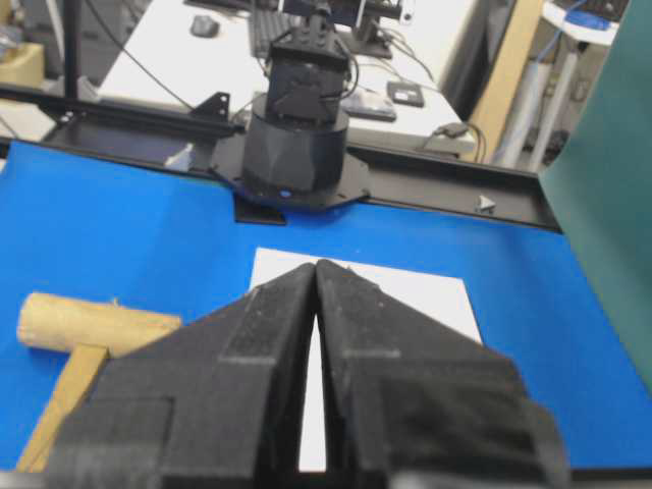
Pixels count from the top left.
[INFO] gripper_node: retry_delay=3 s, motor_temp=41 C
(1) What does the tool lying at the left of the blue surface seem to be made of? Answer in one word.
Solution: Wood
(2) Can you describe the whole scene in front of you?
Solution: I'm looking over a blue work surface with a white rectangle in the middle and a wooden mallet on the left, with dark gripper fingers reaching in from the bottom. A black frame with a black robot base mounted on it runs along the far edge. Behind it is a pale desk with a keyboard, a mouse and cables, and there is a green surface on the right.
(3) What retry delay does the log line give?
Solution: 3 s
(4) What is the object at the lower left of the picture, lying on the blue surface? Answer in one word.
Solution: Mallet
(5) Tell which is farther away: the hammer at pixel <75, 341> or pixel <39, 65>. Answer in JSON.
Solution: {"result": "pixel <39, 65>"}
